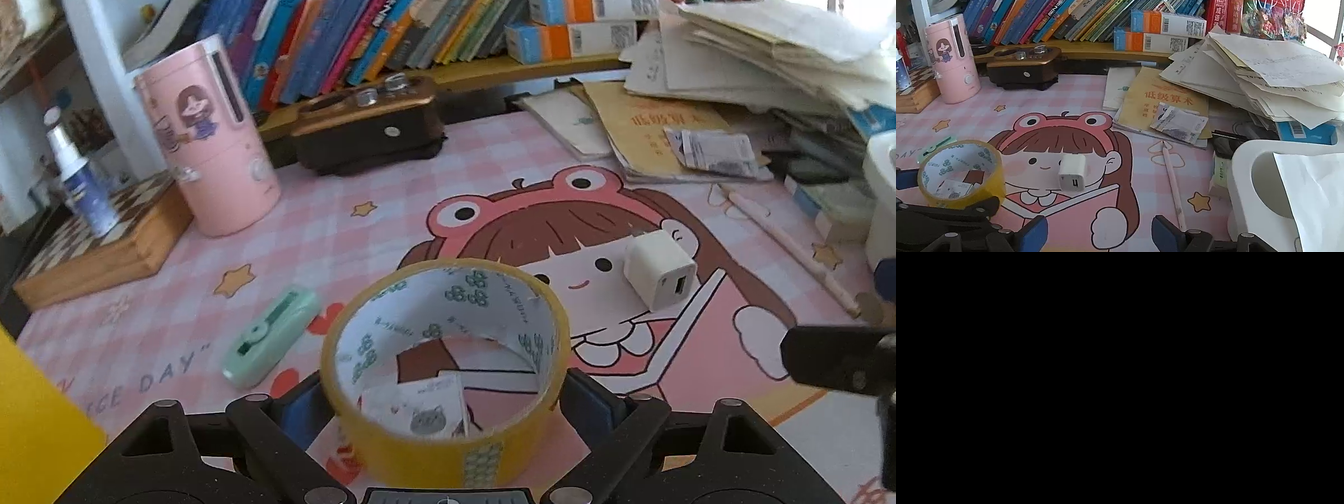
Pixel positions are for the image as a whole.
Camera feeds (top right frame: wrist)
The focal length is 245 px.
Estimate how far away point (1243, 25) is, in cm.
36.1
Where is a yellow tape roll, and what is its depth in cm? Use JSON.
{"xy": [953, 201], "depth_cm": 17.8}
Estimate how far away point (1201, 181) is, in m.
0.247
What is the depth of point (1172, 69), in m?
0.387
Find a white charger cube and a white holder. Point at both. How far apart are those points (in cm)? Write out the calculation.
White charger cube: at (1072, 173), depth ≈ 22.9 cm
White holder: at (1270, 190), depth ≈ 15.5 cm
Offset across the image ≈ 15.9 cm
Depth offset = 22.9 - 15.5 = 7.4 cm
Total distance = √(offset across the image² + depth offset²) = √(15.9² + 7.4²) = 17.5 cm
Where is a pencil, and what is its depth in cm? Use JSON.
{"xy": [1172, 182], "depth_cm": 24.4}
